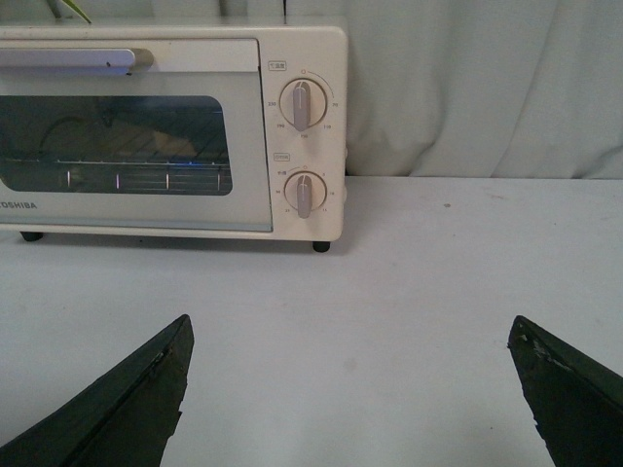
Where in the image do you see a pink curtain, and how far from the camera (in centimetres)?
I don't see the pink curtain anywhere in the frame.
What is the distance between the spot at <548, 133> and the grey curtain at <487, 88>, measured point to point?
11 centimeters
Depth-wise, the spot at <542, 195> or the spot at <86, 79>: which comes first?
The spot at <86, 79>
